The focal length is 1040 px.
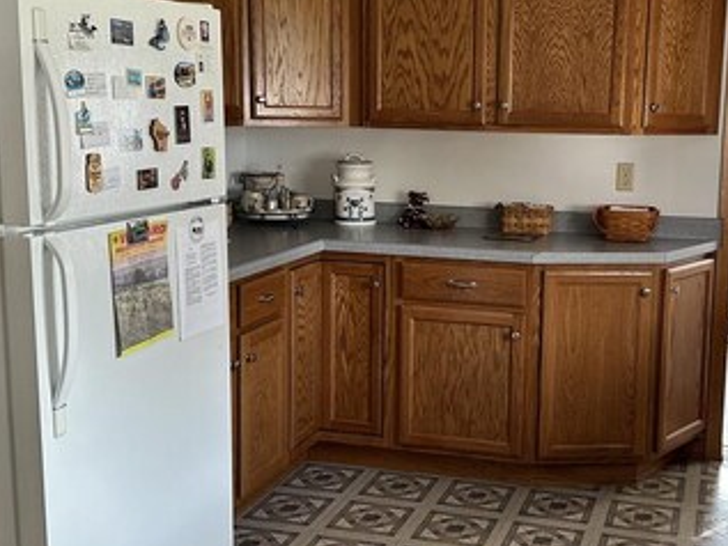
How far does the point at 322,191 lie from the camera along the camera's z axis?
442 cm

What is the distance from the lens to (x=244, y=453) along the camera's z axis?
3.40 meters

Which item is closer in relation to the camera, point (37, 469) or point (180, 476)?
point (37, 469)

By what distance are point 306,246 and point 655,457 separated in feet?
4.90

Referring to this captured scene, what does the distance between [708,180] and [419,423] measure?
1.47 metres

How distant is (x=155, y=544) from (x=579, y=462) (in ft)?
5.84

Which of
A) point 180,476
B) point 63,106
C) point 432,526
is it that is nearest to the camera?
point 63,106

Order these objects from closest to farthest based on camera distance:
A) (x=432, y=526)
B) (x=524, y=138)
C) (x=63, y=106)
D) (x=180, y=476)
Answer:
(x=63, y=106)
(x=180, y=476)
(x=432, y=526)
(x=524, y=138)

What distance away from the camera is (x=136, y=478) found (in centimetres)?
242

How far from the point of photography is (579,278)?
3612mm

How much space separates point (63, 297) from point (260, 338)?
1.39 meters

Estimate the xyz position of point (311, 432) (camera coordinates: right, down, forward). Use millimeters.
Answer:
(-192, 595, 3934)

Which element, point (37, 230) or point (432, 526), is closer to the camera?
point (37, 230)

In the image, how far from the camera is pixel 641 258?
11.8ft

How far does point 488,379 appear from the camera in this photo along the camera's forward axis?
376cm

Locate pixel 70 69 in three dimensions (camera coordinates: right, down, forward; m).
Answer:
(-0.57, -0.40, 2.08)

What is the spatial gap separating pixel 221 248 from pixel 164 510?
2.14 feet

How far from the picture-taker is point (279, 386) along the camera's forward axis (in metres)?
3.61

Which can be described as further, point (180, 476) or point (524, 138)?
point (524, 138)

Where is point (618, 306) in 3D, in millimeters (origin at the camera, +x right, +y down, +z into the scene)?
(903, 118, 3624)

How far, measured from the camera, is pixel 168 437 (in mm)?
2539

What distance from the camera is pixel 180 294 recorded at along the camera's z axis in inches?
99.4

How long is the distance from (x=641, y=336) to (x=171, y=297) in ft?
6.08
